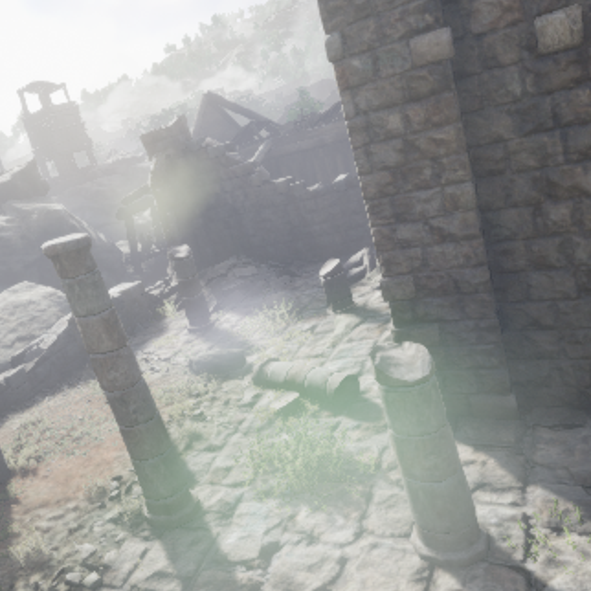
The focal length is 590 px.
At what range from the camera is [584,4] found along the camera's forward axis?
671 cm

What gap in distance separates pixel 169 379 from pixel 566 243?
26.3 ft

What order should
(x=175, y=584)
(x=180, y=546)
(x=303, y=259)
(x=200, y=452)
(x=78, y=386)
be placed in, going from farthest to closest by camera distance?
(x=303, y=259) → (x=78, y=386) → (x=200, y=452) → (x=180, y=546) → (x=175, y=584)

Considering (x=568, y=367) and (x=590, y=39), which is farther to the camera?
(x=568, y=367)

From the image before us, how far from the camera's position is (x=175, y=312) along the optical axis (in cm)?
1754

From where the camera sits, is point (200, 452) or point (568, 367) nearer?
point (568, 367)

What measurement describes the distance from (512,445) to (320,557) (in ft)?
9.43

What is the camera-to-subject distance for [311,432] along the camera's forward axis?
30.3ft

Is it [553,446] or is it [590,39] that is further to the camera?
[553,446]

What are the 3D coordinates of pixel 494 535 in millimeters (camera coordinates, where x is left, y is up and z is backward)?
(-1931, -2406, -6620)

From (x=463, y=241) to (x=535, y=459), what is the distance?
8.80 ft

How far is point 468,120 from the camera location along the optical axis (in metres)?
7.44

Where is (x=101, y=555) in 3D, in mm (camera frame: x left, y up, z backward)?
(2490, -3291, -7348)

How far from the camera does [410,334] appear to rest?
334 inches

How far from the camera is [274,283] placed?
57.6 feet

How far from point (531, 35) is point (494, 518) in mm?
5247

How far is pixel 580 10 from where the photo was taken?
262 inches

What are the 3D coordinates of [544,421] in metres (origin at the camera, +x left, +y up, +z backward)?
(-3.06, -1.57, -8.37)

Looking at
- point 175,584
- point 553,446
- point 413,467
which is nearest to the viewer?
point 413,467

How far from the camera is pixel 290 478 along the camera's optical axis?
7777mm

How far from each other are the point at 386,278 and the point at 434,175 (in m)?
1.53

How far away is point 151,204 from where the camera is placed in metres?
27.7

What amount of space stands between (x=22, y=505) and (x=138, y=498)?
182cm
